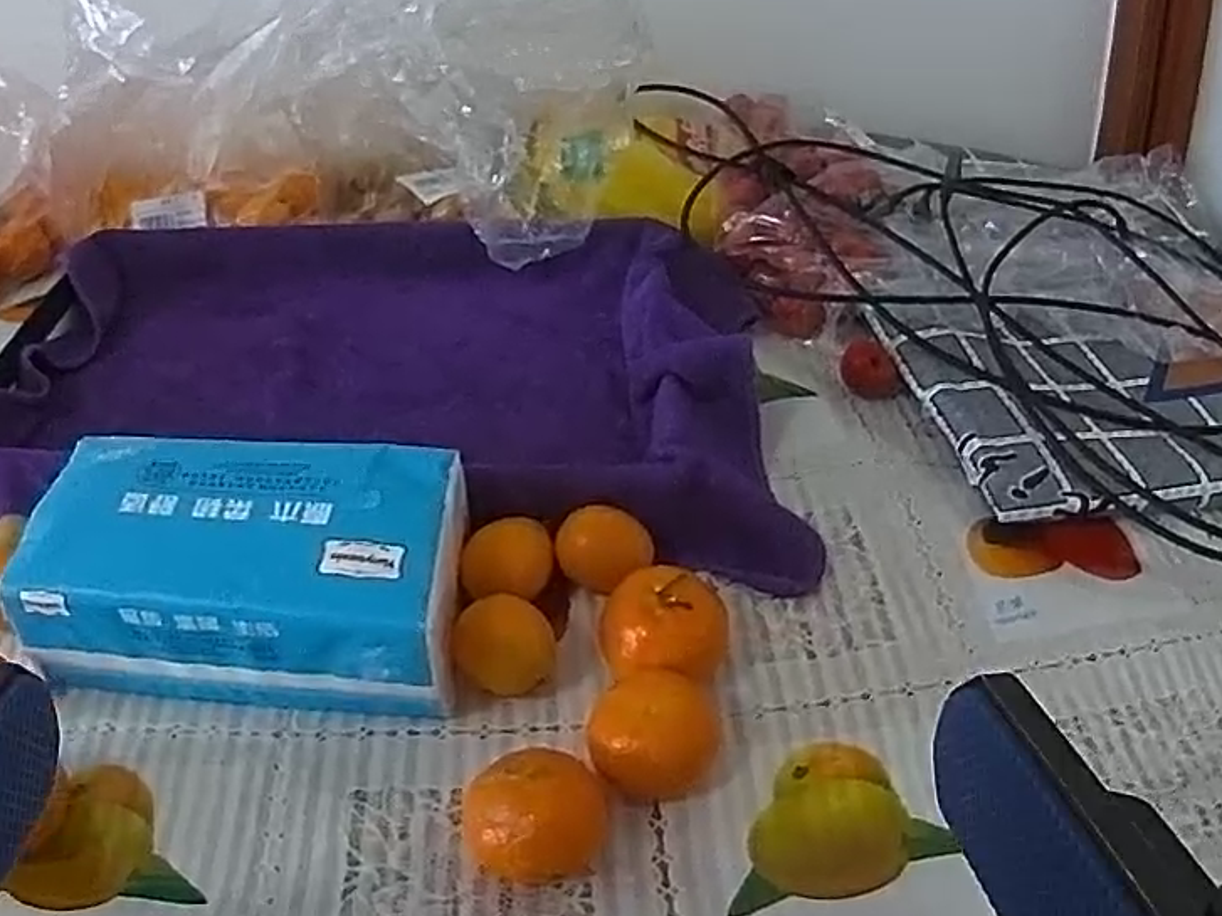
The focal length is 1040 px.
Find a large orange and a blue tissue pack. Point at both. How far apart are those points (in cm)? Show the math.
Large orange: at (528, 809), depth: about 27.9 cm
Blue tissue pack: at (268, 573), depth: about 32.1 cm
Difference in the image plane: about 10.2 cm
Depth difference = 32.1 - 27.9 = 4.2 cm
Total distance = sqrt(difference in the image plane^2 + depth difference^2) = sqrt(10.2^2 + 4.2^2) = 11.0 cm
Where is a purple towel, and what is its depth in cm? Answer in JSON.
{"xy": [604, 368], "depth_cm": 49.6}
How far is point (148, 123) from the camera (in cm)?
54.5
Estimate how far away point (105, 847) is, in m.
0.30
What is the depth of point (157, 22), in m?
0.39
